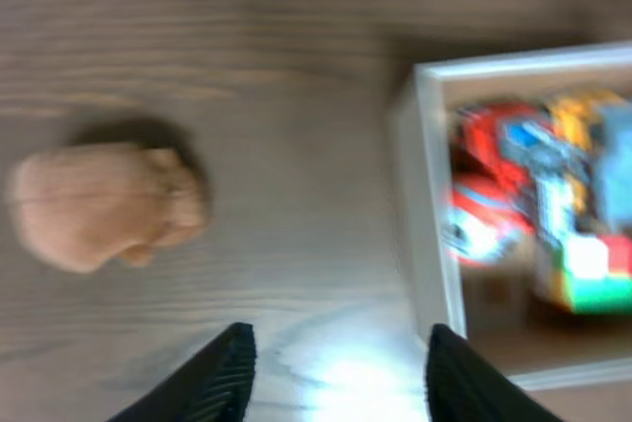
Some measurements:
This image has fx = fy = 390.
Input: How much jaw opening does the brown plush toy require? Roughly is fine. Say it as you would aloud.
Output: seventy-one millimetres
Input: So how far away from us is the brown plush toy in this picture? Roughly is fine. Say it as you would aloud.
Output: two hundred twenty-nine millimetres
